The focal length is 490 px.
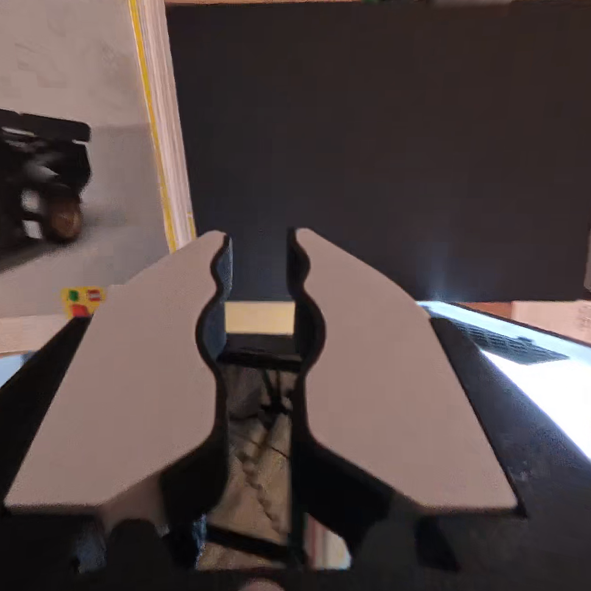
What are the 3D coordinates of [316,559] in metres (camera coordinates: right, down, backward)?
(0.071, 1.009, -1.974)

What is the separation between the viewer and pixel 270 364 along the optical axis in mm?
2172

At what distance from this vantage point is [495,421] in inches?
3.07

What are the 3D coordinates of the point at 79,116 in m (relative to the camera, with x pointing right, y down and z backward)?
(-0.073, -0.061, -0.156)

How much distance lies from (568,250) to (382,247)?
0.600 ft

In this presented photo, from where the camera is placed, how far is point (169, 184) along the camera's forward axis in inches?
6.10

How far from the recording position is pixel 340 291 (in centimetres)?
10.4

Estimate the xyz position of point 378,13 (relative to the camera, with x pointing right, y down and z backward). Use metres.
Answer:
(0.074, -0.259, -0.439)

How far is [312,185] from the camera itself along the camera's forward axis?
480mm

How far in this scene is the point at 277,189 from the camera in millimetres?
481

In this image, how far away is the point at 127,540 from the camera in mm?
59

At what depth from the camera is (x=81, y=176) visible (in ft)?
0.539

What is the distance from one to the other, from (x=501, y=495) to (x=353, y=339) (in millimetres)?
34

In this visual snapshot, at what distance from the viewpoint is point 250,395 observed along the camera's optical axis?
3.186m

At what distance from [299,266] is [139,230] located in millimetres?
74
